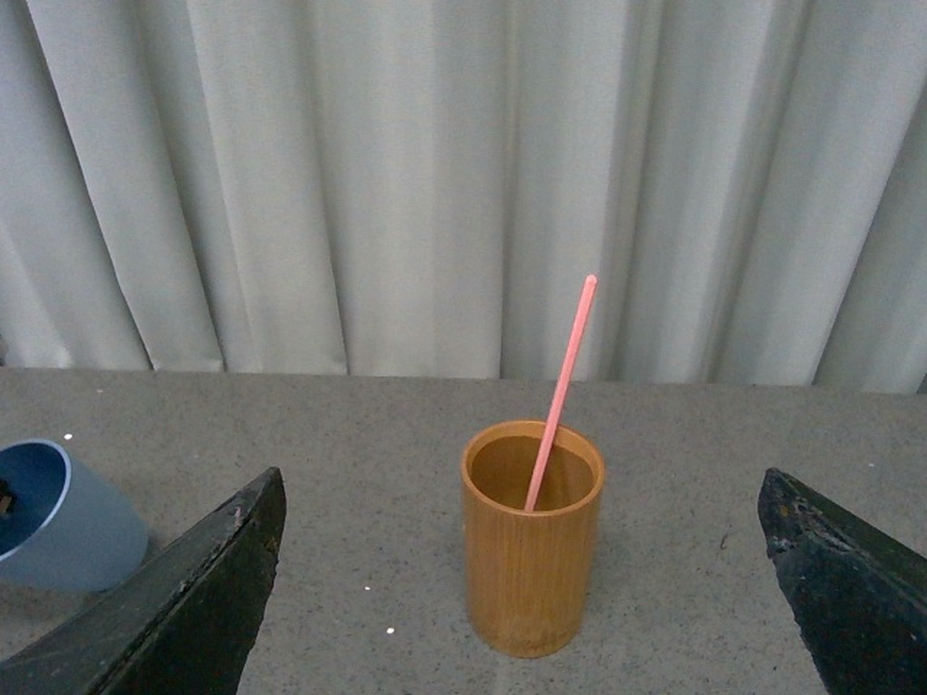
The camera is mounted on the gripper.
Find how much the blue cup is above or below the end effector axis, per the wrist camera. Down by 0.183 meters.
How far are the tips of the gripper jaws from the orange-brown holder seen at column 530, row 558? ~0.238 meters.
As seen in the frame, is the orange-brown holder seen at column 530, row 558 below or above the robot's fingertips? Below.
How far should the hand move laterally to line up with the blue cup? Left by 0.244 meters.
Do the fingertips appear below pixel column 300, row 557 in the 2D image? No.
